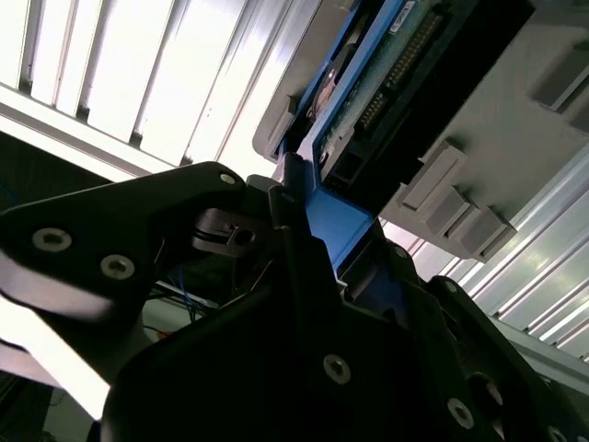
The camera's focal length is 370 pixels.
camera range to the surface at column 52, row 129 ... 10.6 inches.
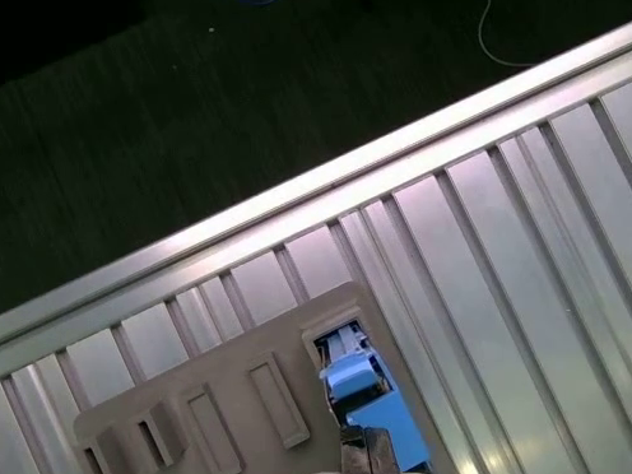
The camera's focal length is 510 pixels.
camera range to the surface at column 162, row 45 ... 46.3 inches.
